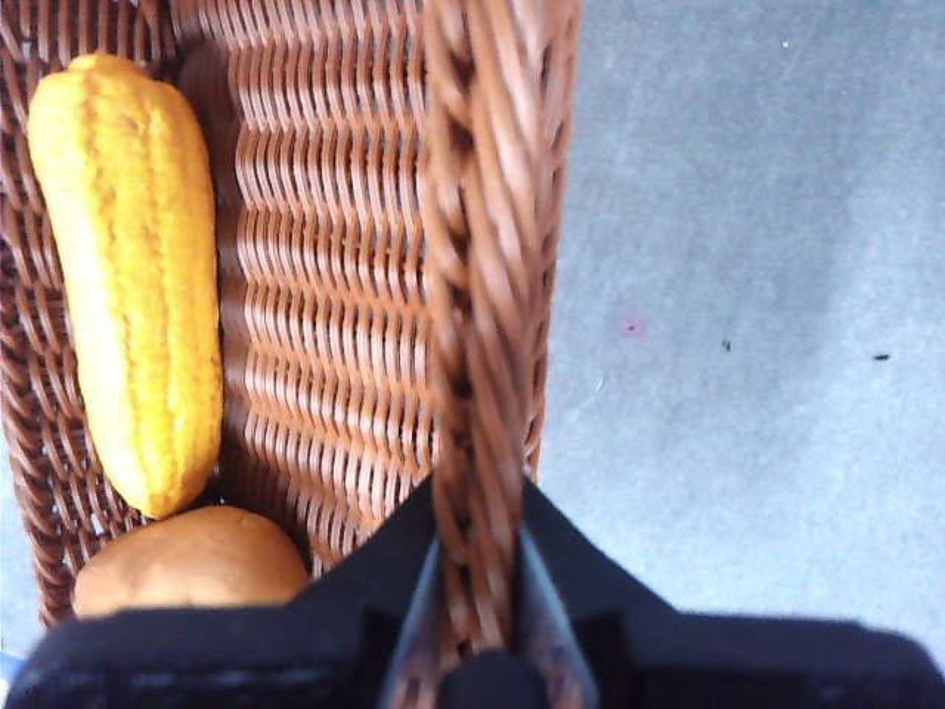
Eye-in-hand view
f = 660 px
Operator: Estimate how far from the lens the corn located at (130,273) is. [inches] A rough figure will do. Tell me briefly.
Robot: The distance between the lens and the corn located at (130,273) is 7 inches.
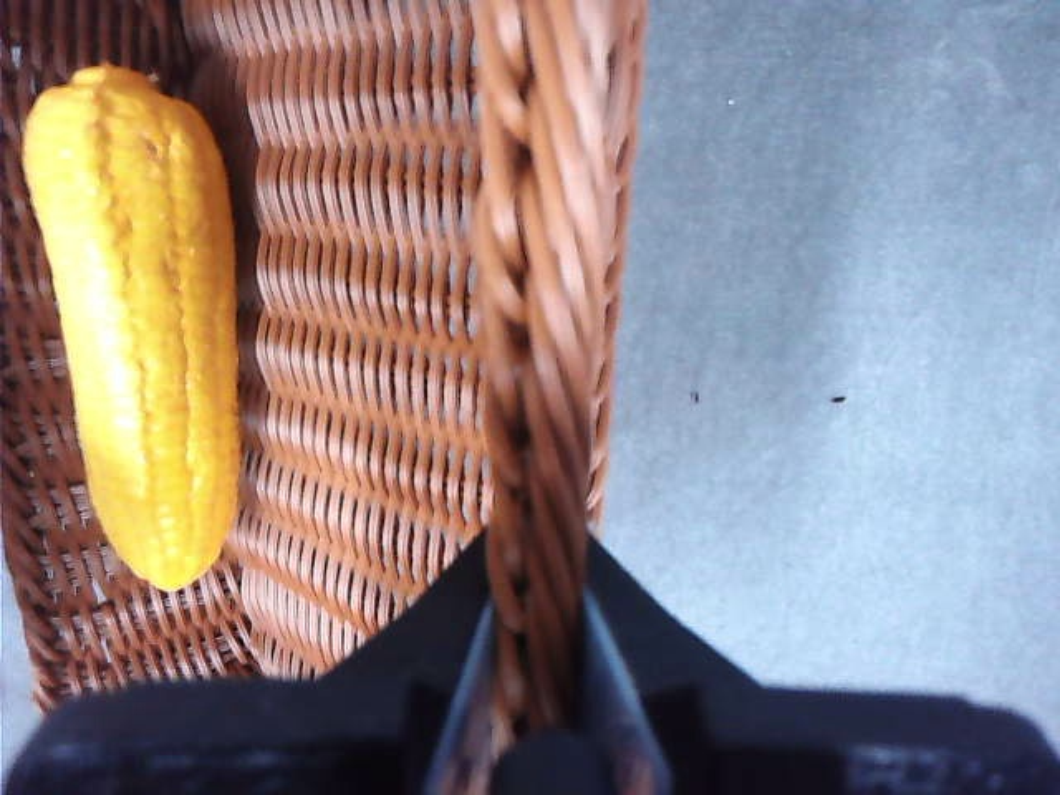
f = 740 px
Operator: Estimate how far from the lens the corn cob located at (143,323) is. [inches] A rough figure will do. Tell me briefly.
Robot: The distance between the lens and the corn cob located at (143,323) is 8 inches.
